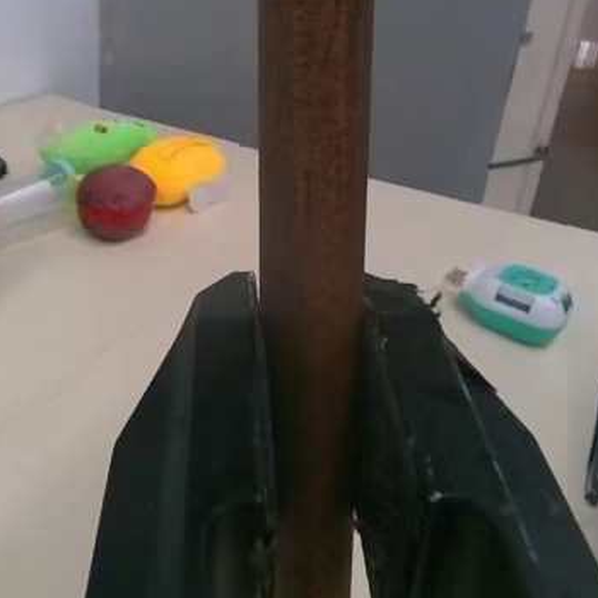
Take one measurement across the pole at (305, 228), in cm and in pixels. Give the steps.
Physical size ≈ 1.1 cm
Edge pixels: (260, 228), (364, 228)
Size in pixels = 364 - 260 = 104 px
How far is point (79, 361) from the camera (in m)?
0.360
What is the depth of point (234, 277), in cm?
8.8
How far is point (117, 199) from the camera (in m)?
0.461
